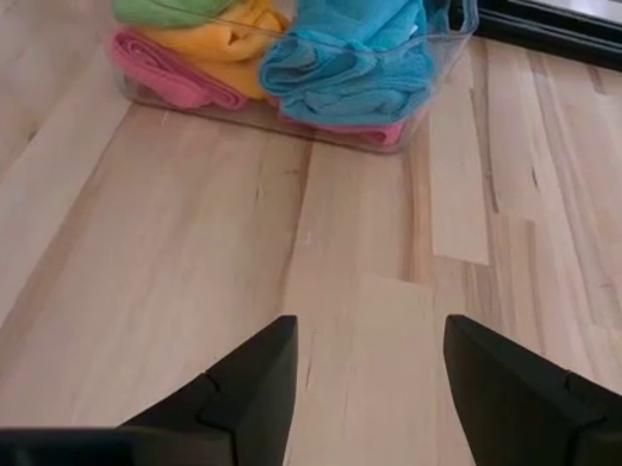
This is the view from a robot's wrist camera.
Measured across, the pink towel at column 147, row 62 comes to 3.0 centimeters.
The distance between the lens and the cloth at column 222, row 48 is 30.2 centimeters.
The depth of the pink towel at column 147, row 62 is 31.0 centimeters.
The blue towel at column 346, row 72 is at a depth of 29.7 centimeters.
